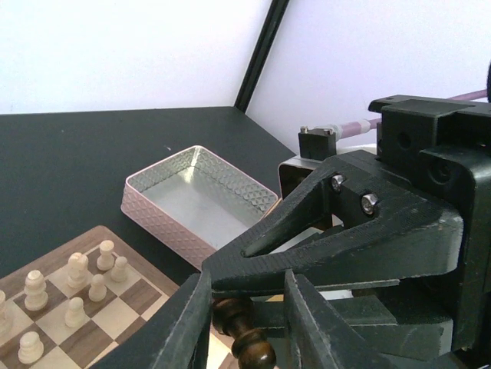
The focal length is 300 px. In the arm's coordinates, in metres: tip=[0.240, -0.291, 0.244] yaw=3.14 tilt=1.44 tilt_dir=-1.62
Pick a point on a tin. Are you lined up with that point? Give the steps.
Tin: pixel (192, 207)
Where the gripper would land if it went straight down: (248, 290)
Offset right in the picture ≈ -0.013 m
Offset up in the picture ≈ 0.306 m
Picture right, in the arm's axes = (cos(yaw), sin(yaw)) = (cos(3.14), sin(3.14)) = (-1.000, 0.002)
Picture up, in the arm's axes = (-sin(yaw), cos(yaw)) = (-0.002, -1.000)
Move = offset right × picture right + offset up × picture up = -0.013 × (-1.000, 0.002) + 0.306 × (-0.002, -1.000) = (0.012, -0.306) m
Goal = tip + move = (0.240, -0.291) + (0.012, -0.306) = (0.252, -0.597) m
Length of the move = √(0.012² + (-0.306)²) = 0.306 m
Lined up (within 0.02 m)? 0.306 ≥ 0.02, so no
